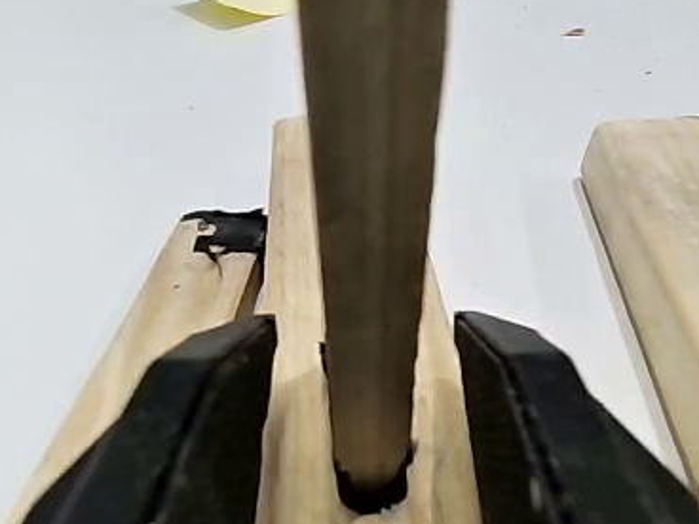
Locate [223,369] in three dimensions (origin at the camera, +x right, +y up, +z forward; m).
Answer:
(-0.016, -0.014, 0.074)

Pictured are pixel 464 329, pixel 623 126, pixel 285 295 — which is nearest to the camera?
pixel 464 329

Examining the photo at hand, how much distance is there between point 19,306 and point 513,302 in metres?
0.12

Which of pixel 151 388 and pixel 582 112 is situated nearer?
pixel 151 388

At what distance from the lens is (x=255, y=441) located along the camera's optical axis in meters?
0.08

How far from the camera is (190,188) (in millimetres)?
189

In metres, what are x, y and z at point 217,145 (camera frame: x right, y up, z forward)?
(-0.045, 0.040, 0.211)

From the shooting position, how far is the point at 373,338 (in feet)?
0.21

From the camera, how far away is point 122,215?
7.05 inches

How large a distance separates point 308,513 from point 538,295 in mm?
84

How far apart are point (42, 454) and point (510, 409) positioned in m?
0.09

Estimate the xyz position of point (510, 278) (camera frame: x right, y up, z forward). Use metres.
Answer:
(0.042, -0.004, 0.147)

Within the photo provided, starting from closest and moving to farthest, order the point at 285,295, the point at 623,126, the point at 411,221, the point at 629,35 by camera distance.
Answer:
the point at 411,221 < the point at 285,295 < the point at 623,126 < the point at 629,35

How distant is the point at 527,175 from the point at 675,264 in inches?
2.73

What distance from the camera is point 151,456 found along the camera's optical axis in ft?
0.20

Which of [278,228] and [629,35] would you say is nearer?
[278,228]

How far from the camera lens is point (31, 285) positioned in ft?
0.51

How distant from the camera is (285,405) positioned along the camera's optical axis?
0.332 ft

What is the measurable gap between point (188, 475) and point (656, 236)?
0.386 feet

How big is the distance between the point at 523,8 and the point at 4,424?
0.30 m

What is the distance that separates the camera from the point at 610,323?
5.25 inches

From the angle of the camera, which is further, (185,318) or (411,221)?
(185,318)

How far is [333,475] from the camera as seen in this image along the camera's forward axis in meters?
0.09
